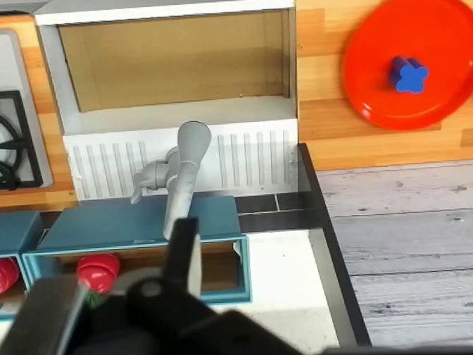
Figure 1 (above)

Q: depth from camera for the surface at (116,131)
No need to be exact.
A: 73 cm.
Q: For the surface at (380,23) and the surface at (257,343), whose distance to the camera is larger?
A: The surface at (380,23).
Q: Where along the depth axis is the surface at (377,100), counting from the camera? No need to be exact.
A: 69 cm.
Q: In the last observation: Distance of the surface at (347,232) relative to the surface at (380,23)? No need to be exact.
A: 27 cm.
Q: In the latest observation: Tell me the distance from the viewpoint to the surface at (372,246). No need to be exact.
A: 62 cm.
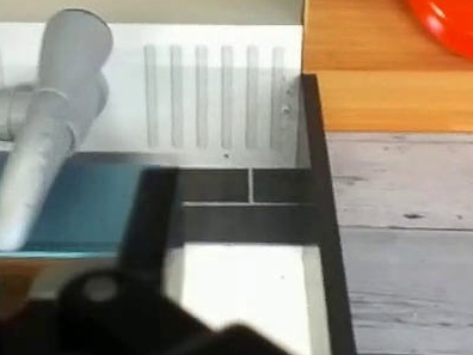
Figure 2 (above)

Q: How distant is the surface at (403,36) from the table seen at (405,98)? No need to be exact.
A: 5 cm.
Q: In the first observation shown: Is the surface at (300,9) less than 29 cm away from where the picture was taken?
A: No.
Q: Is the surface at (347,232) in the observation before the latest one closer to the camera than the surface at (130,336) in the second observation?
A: No.
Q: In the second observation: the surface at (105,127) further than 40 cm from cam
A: Yes.
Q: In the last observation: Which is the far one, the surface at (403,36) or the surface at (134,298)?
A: The surface at (403,36).
